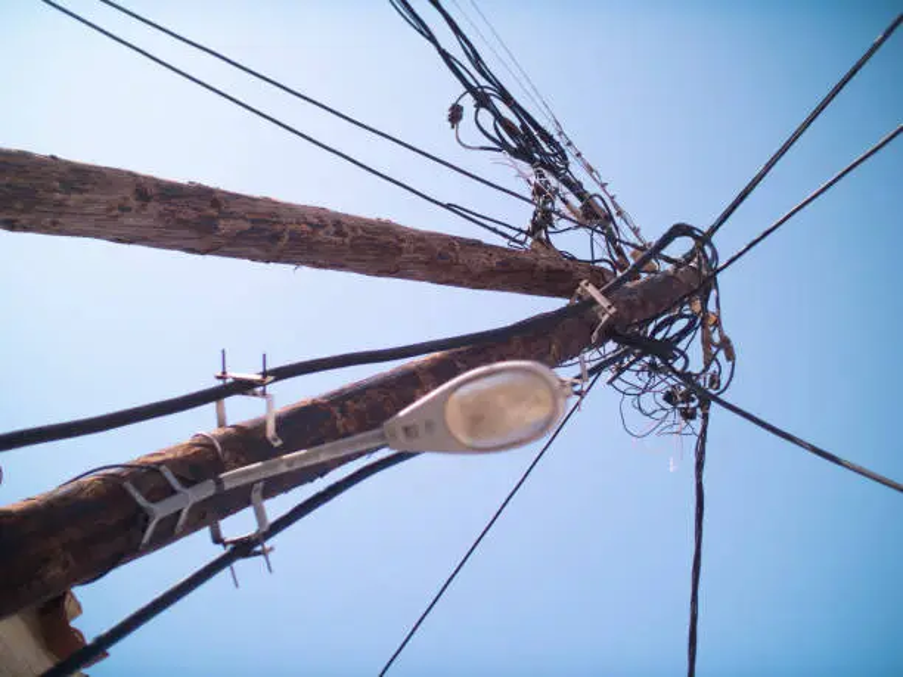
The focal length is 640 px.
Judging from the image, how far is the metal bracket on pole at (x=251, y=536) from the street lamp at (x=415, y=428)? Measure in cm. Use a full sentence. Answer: The distance separating the metal bracket on pole at (x=251, y=536) and the street lamp at (x=415, y=428) is roughly 78.2 cm.
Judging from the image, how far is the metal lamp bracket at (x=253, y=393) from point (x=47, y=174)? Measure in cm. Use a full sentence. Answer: The distance separating the metal lamp bracket at (x=253, y=393) and point (x=47, y=174) is roughly 93.2 cm.
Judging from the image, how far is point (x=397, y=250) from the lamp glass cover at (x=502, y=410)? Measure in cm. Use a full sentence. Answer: The distance separating point (x=397, y=250) and the lamp glass cover at (x=502, y=410) is roughly 156.4 cm.
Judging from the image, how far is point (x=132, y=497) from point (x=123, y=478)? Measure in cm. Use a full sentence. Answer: The distance separating point (x=132, y=497) and point (x=123, y=478) is roughly 6.6 cm.
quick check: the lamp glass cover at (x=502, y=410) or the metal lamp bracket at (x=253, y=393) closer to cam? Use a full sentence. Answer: Measured from the camera, the closer of the lamp glass cover at (x=502, y=410) and the metal lamp bracket at (x=253, y=393) is the lamp glass cover.
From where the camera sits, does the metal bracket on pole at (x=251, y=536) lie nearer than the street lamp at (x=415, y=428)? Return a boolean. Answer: false
